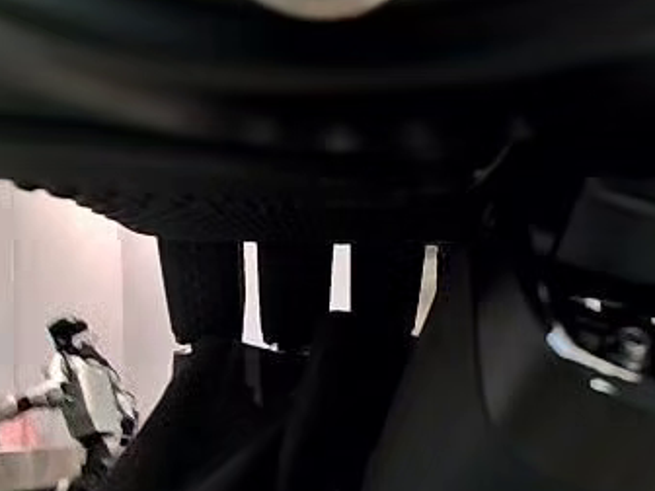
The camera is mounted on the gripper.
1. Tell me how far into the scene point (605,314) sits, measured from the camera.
6.4 cm
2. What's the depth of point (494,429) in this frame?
6.0 cm
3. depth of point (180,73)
5.9 cm
